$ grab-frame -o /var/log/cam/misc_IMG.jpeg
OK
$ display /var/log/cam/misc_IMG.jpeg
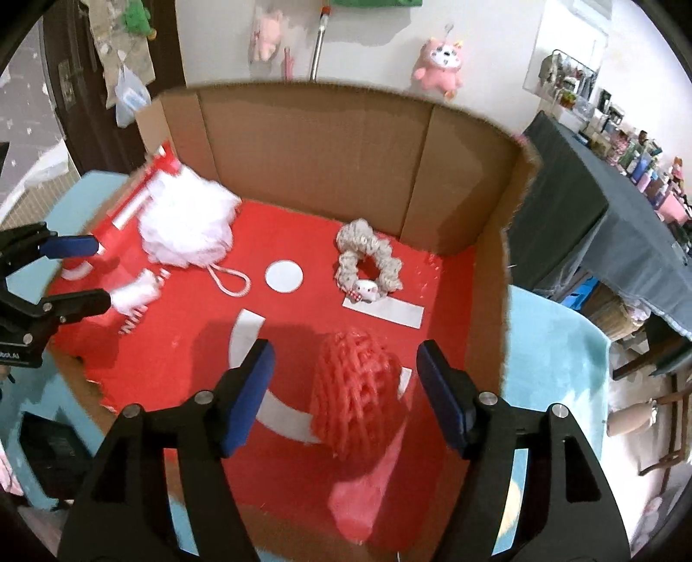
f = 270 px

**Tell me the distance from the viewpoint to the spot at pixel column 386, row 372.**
13.1cm

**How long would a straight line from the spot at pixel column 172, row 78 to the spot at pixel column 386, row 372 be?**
177.4cm

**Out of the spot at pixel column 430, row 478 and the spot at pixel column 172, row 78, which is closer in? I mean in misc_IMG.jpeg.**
the spot at pixel column 430, row 478

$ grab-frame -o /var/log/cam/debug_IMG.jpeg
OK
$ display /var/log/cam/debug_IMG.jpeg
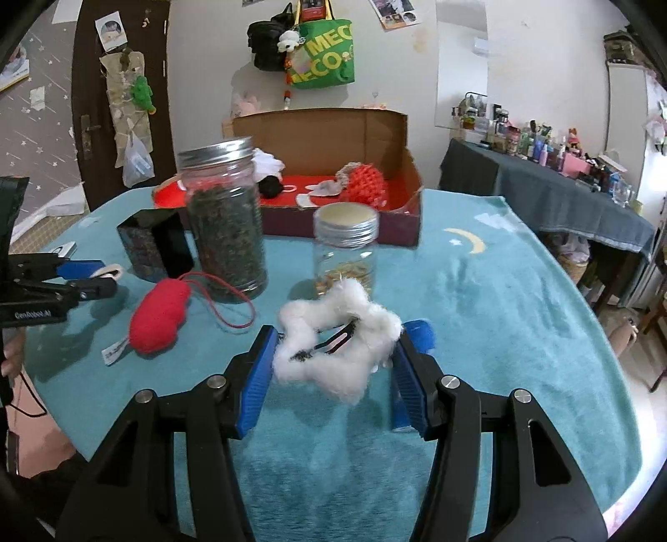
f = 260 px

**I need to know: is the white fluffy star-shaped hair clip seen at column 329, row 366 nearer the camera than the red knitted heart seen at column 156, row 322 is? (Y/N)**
Y

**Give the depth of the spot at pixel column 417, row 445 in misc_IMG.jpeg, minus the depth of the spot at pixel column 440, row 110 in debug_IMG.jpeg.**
-95.5cm

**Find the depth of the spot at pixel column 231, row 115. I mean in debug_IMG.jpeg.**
131.4cm

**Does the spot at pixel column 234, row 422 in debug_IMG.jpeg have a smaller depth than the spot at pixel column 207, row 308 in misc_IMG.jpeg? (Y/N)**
Y

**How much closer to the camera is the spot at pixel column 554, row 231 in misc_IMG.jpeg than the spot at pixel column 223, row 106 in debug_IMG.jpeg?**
74.9cm

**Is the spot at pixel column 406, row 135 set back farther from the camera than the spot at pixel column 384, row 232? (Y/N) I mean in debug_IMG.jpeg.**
Y

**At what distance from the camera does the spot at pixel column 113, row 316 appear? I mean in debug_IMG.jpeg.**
17.9cm

